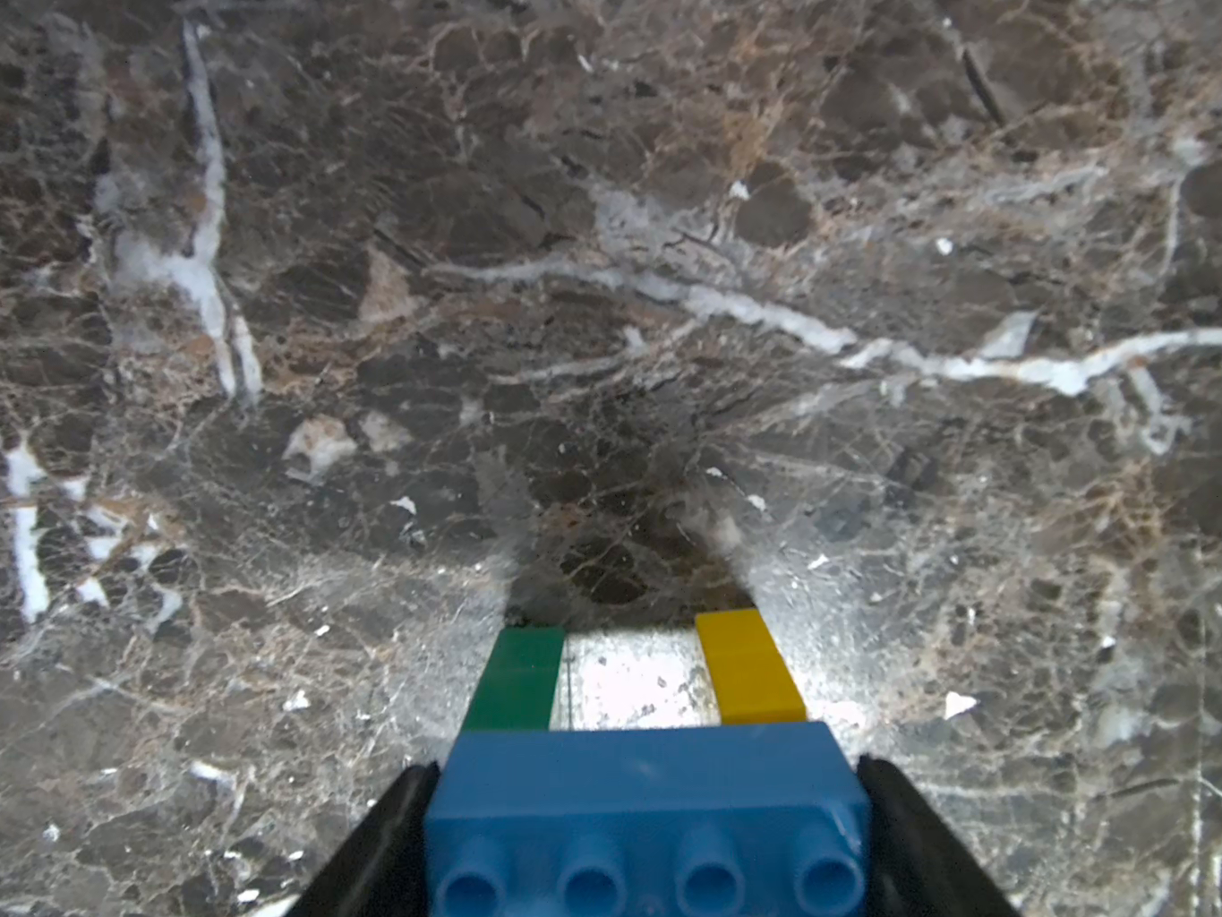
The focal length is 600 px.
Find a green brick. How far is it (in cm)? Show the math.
Position in the image: (521, 680)
Edges: (481, 675), (557, 688)
Apparent span = √((557 - 481)² + (688 - 675)²) = 77 px
Actual span ≈ 1.6 cm
Distance = focal length · actual span / apparent span = 600 · 1.6 / 77 = 12.5 cm
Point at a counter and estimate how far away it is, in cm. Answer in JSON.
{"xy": [628, 298], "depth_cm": 13.2}
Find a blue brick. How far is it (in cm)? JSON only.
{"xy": [645, 812], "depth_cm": 7.9}
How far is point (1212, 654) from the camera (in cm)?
14.8
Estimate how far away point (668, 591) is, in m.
0.143
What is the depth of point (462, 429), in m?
0.136
